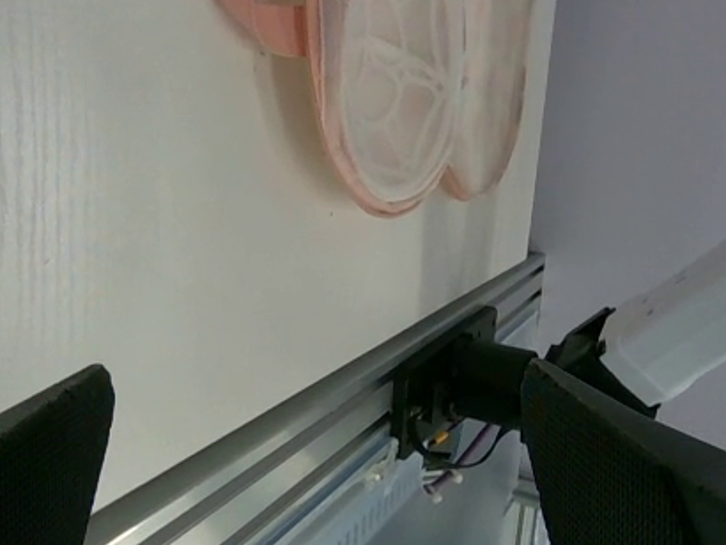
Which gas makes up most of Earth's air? Nitrogen
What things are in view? Pink-trimmed mesh item, white table, metal rail, black gripper fingers, cables
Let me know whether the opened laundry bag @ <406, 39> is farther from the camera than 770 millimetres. No.
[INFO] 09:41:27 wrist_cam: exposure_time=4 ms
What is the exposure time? The exposure time is 4 ms.
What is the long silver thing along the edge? A metal rail
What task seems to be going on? A robot seems to be handling a pink-trimmed mesh item on a table.
